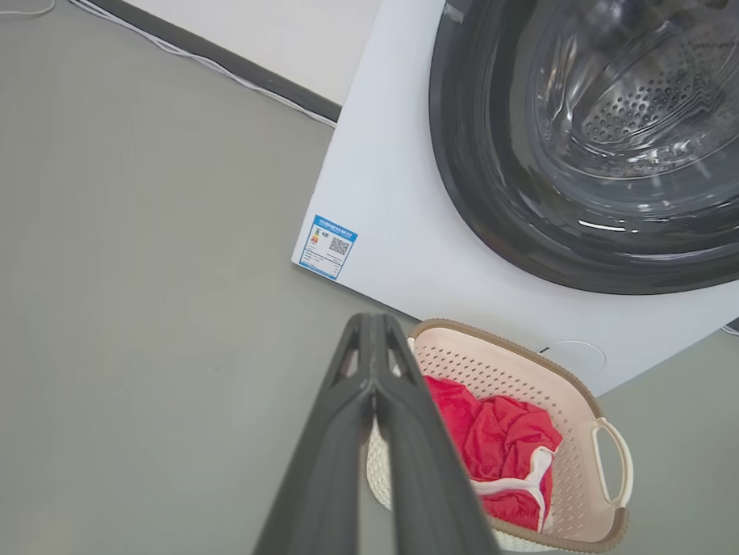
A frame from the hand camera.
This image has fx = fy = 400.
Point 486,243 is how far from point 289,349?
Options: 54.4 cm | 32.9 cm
32.9 cm
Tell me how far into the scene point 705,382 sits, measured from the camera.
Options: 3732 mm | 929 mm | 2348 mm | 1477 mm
929 mm
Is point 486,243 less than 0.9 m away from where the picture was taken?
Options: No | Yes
Yes
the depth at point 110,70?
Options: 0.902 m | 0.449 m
0.902 m
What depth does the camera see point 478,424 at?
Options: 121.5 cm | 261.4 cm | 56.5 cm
56.5 cm
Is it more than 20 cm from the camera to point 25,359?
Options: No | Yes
Yes
